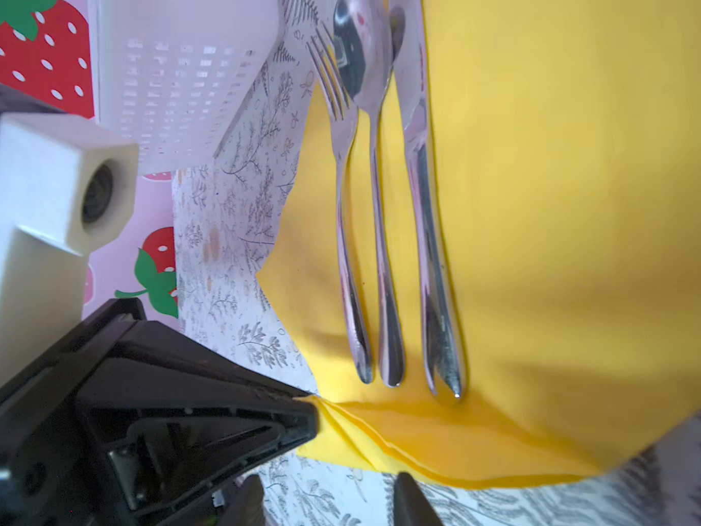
Q: do the fingertips overshoot the spoon at (362, 34) when the gripper goes 20 centimetres forward? Yes or no?
A: Yes.
Q: what move in the camera's directions, left/right, up/down and forward/back, gets the spoon at (362, 34) to where the knife at (444, 366) is? (in cm) No need to be exact.
A: 3 centimetres to the right, 13 centimetres down and 1 centimetre back.
Q: Please determine whether the fork at (342, 111) is within 8 centimetres of the gripper's fingertips in straight-line distance. Yes or no?
A: No.
